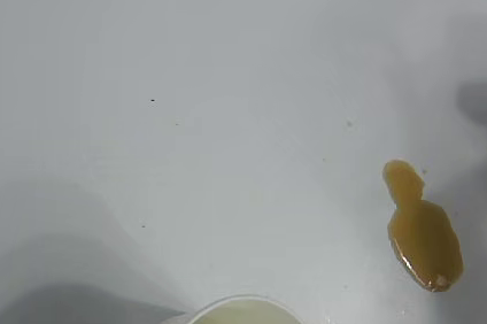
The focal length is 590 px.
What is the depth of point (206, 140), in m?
0.311
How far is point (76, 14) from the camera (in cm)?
28.5
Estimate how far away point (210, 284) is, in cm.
30.5
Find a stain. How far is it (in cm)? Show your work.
Position in the image: (426, 245)
Opposite edges: (390, 162), (446, 290)
Size in the image = √((446 - 390)² + (290 - 162)²) = 140 px
Actual size ≈ 9.0 cm
Depth = focal length × actual size / size in the image = 590 × 9.0 / 140 = 37.9 cm
